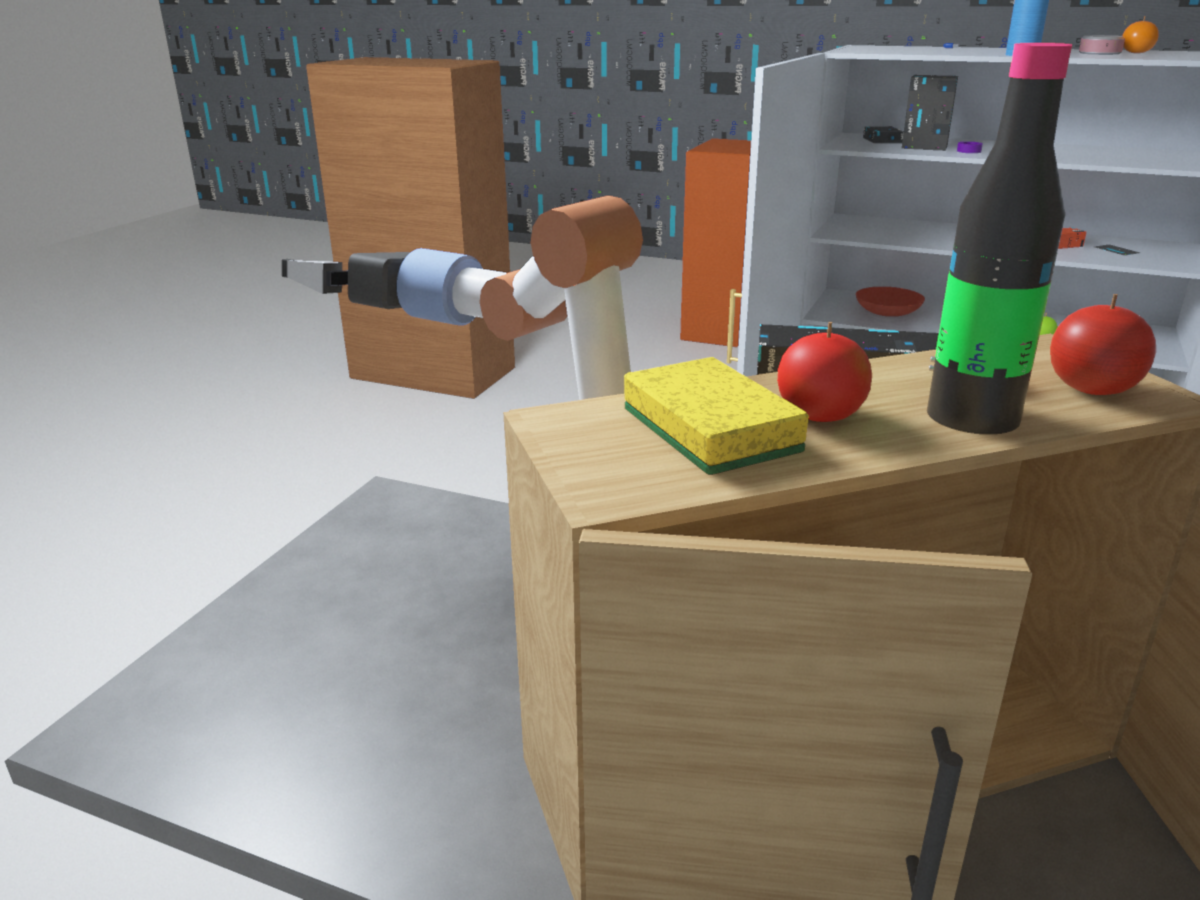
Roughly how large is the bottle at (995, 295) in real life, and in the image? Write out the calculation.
True span ≈ 23.2 cm
Edge pixels: (968, 432), (1046, 43)
Span in the image = √((1046 − 968)² + (432 − 43)²) = 397 px
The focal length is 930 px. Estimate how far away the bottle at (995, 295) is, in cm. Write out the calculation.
Distance = focal length × true span ÷ span in the image = 930 × 23.2 ÷ 397 = 54.3 cm
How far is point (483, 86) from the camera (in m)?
2.758
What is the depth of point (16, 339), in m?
3.576
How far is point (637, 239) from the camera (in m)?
0.726
